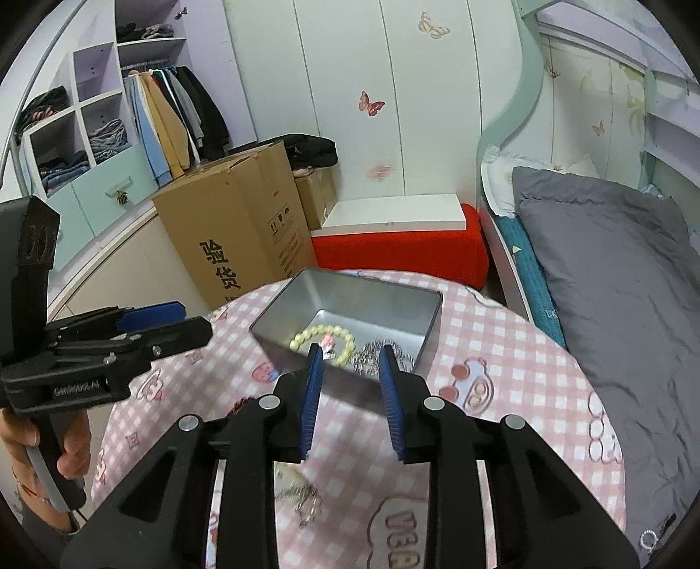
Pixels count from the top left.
1. How far does the camera sit from point x=357, y=307? Report lengths in m. Answer in JSON.
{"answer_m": 0.279}
2. How far away from the viewer does point x=146, y=327 sit? Report lengths in m. Answer in JSON.
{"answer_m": 0.163}
3. Depth estimate for point x=502, y=328, please. Report lengths in m. Answer in JSON.
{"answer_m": 0.252}
4. How far apart, point to point, are point x=502, y=328 and point x=474, y=366? Report lengths in m. Answer in JSON.
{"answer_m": 0.060}
5. Estimate the camera's range to point x=169, y=396. Report lengths in m. Answer in JSON.
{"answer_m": 0.250}
6. What's the z-distance of point x=499, y=285 from the camera? Report lengths in m. Answer in JSON.
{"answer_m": 1.203}
